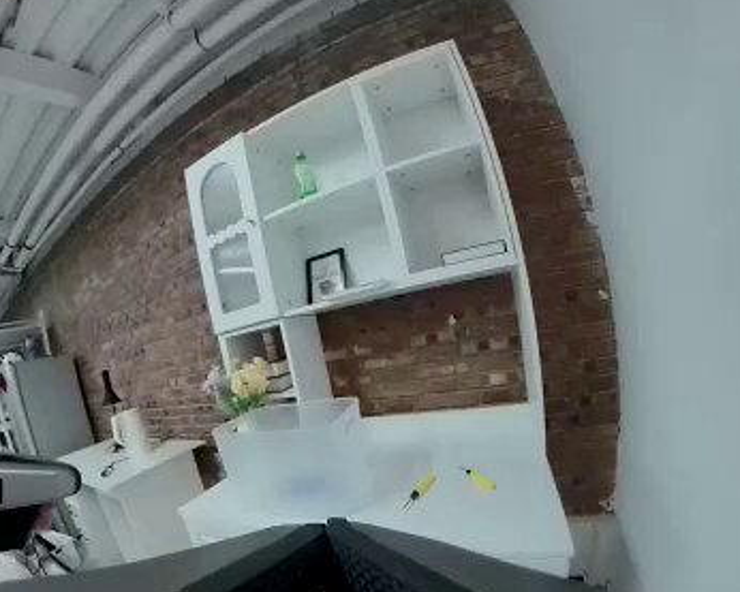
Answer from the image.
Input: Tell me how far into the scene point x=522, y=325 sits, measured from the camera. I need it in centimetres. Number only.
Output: 93.5
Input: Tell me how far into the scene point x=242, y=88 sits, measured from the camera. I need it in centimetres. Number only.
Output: 145.7
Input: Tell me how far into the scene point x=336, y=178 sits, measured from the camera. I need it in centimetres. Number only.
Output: 120.7
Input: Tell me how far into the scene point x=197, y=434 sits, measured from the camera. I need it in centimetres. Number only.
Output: 158.0
